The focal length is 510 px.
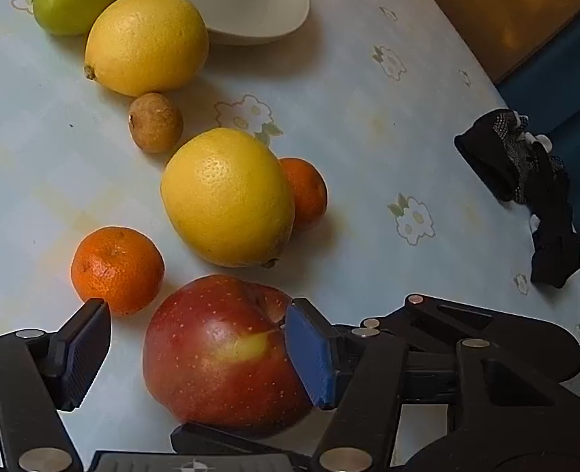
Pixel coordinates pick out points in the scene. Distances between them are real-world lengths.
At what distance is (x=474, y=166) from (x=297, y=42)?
0.640 ft

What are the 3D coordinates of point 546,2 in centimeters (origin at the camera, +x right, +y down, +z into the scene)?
(49.1, -40.2, 78.1)

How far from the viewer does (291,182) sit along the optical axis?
0.818 feet

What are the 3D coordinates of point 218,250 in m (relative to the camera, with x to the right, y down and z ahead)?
(-0.030, 0.006, 0.213)

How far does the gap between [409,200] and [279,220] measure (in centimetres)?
17.1

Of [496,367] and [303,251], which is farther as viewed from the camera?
[303,251]

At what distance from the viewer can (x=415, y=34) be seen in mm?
515

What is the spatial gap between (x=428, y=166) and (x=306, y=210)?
0.184 meters

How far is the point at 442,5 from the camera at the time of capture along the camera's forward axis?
84.7 centimetres

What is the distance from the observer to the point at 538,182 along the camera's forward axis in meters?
0.471

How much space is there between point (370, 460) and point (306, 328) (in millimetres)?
62

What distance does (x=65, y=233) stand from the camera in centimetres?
20.2

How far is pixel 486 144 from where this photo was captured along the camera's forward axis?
446 mm

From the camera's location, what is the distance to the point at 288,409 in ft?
0.559

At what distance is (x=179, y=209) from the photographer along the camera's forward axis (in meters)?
0.210

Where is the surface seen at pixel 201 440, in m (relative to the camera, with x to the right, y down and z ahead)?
(-0.027, 0.069, 0.161)

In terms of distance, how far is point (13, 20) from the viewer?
0.747ft

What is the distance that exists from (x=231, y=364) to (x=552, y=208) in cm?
41.8

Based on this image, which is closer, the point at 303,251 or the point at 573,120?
the point at 303,251

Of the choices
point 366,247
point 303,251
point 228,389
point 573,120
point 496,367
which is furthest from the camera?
point 573,120

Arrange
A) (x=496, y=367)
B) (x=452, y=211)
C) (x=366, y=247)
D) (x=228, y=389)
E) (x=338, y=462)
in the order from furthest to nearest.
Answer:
(x=452, y=211) > (x=366, y=247) > (x=228, y=389) > (x=496, y=367) > (x=338, y=462)

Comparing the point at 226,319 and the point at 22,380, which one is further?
the point at 226,319

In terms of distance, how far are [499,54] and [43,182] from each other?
0.918 m
